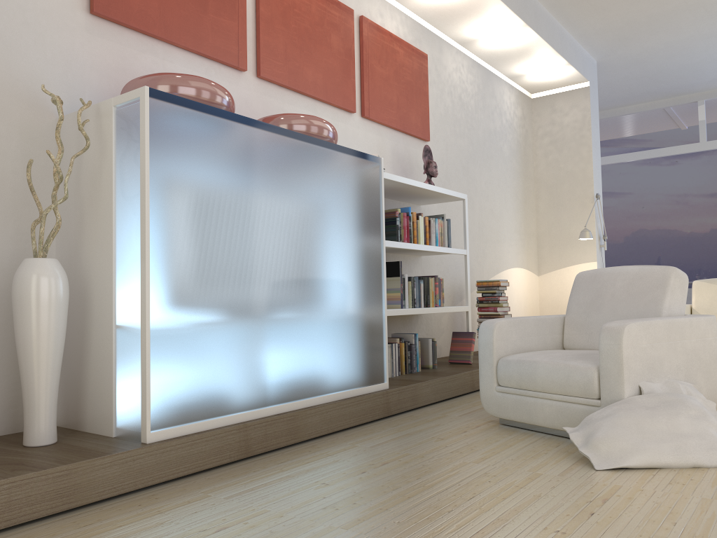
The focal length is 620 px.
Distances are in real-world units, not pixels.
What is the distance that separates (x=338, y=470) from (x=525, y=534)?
0.93 metres

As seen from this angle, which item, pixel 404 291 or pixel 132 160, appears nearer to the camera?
pixel 132 160

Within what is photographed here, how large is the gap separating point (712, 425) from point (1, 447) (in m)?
2.87

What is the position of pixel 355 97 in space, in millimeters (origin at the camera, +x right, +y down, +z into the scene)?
(-24, -1297, 4687)

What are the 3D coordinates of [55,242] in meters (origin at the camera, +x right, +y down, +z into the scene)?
(-1.38, -0.12, 2.82)

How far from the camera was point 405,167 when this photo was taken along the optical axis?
5.29m

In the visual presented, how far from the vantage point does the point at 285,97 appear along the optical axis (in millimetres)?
4111

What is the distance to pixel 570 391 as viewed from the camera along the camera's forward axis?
299cm

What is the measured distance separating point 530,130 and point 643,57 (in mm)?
1604

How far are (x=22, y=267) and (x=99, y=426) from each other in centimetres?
72

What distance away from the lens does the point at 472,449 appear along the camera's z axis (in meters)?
2.86

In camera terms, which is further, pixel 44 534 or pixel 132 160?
pixel 132 160

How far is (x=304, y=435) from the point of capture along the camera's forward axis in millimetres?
3053

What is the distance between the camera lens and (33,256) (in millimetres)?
2473

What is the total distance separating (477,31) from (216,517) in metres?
5.22

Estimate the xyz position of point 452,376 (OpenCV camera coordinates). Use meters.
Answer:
(0.65, 0.75, 4.31)

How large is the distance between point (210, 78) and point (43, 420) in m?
2.11

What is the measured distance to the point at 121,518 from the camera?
203 cm

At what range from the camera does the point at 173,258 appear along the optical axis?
252 cm

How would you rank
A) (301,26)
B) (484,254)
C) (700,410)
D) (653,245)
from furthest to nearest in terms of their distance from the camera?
(653,245)
(484,254)
(301,26)
(700,410)

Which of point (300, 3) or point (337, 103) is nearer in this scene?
point (300, 3)

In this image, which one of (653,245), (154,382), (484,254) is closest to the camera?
(154,382)

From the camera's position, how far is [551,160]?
763 centimetres
